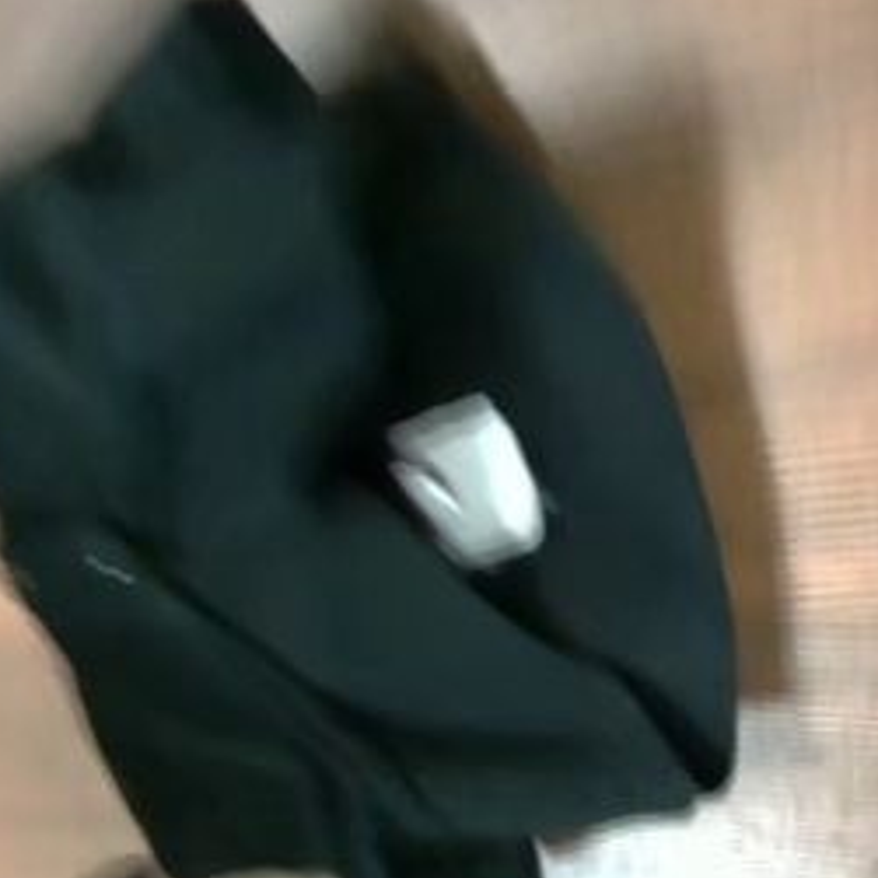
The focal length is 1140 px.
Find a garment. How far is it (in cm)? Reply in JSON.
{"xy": [274, 271], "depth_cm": 24.7}
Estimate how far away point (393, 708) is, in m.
0.271
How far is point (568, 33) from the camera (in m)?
0.250
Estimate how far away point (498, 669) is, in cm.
26.2
